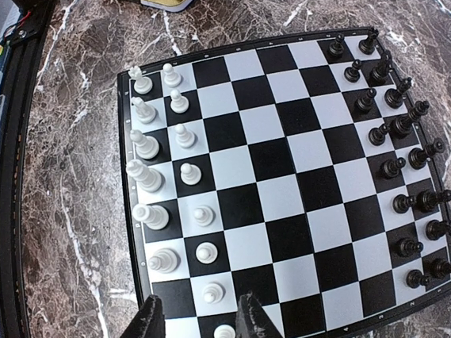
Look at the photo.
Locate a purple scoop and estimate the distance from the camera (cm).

Not in frame.

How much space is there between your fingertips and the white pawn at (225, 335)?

About 10.9 centimeters.

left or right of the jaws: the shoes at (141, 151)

No shoes in this image.

